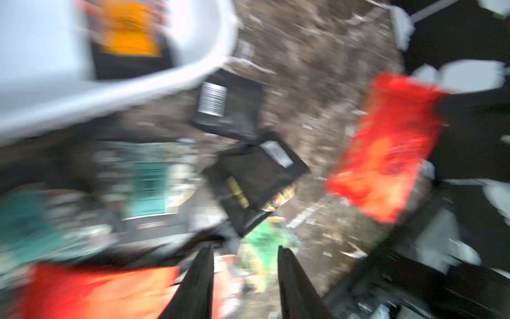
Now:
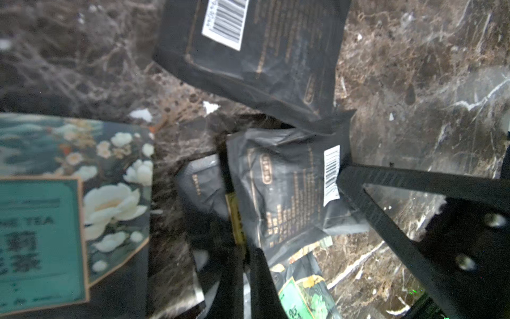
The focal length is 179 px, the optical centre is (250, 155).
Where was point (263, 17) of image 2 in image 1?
[227, 97]
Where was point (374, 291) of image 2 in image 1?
[325, 234]
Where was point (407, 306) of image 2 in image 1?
[360, 251]
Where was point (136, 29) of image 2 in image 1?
[182, 111]
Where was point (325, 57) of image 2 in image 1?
[258, 106]
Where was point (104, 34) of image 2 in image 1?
[173, 115]
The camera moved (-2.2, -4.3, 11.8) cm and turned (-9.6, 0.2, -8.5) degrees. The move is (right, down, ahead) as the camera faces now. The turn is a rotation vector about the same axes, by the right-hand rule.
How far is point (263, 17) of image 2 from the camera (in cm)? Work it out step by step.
In image 1: (227, 97)
Lens distortion: small, but non-square pixels can throw off triangulation
Estimated depth ≈ 8.3 cm
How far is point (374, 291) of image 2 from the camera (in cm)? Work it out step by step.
In image 1: (325, 234)
Lens distortion: small, but non-square pixels can throw off triangulation
Estimated depth ≈ 17.7 cm
